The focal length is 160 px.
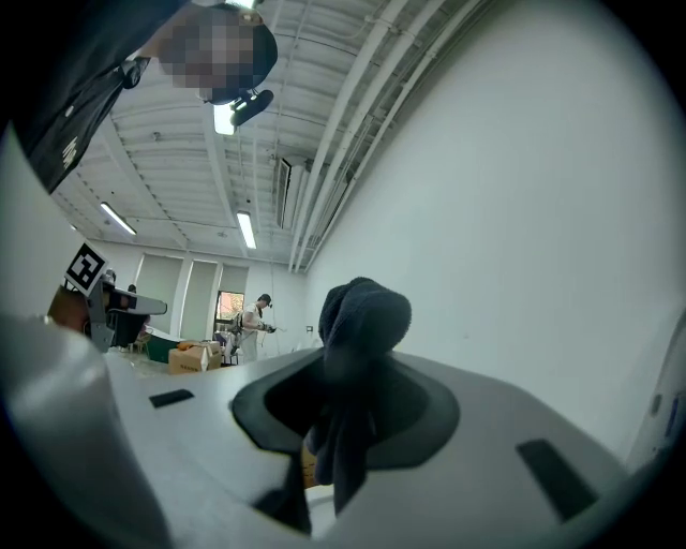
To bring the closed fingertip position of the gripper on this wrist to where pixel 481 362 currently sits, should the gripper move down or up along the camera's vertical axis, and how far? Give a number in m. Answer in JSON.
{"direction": "down", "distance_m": 0.244}

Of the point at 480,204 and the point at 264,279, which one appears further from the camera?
the point at 264,279

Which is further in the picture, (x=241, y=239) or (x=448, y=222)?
(x=241, y=239)

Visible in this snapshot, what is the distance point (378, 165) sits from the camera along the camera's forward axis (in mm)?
1229

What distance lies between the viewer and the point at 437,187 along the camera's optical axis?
26.37 inches

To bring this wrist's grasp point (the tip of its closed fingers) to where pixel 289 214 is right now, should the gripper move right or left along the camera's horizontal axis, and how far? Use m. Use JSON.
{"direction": "left", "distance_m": 0.804}

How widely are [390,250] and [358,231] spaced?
0.57 meters

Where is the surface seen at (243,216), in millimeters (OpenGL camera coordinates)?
(-1450, 803, -2022)

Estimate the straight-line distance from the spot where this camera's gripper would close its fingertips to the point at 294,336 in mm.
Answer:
3924

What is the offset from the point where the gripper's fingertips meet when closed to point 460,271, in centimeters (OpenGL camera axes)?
(43.9, 5.6, -43.6)

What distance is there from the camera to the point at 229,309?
340.4 cm

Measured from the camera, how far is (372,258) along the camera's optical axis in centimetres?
118.8

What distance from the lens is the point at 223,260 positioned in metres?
3.52

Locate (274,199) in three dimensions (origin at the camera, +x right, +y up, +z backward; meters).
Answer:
(-1.050, 1.073, -2.177)

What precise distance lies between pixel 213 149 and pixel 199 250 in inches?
119.64

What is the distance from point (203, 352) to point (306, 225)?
2632 mm

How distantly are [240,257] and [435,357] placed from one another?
14.476 ft

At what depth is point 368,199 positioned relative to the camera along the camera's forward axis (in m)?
1.36

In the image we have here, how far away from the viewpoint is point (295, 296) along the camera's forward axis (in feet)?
12.74

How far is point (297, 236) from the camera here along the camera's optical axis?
2510 mm

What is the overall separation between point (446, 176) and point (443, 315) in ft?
2.05

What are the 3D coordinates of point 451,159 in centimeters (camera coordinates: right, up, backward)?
(49.0, 52.6, -58.5)

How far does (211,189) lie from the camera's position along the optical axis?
1803 mm

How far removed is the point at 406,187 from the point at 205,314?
4.50 meters

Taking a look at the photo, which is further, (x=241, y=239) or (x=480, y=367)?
(x=241, y=239)

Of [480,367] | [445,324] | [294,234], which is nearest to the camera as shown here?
[480,367]

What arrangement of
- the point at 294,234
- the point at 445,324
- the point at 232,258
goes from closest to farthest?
the point at 445,324, the point at 294,234, the point at 232,258
